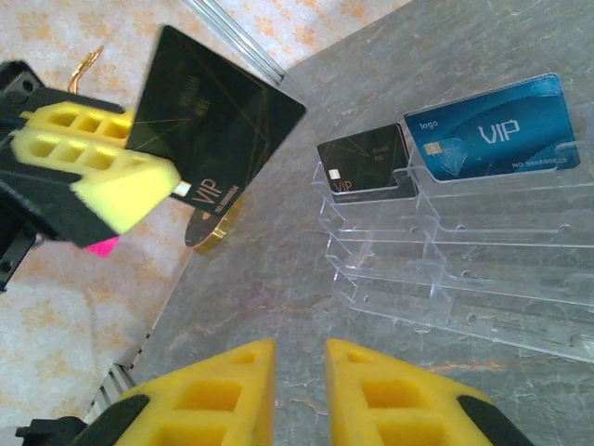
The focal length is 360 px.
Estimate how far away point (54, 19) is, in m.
0.627
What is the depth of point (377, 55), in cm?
56.3
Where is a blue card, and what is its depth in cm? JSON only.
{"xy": [510, 129], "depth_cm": 20.0}
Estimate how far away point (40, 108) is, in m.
0.161
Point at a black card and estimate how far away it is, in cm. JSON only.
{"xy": [211, 118], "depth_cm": 13.7}
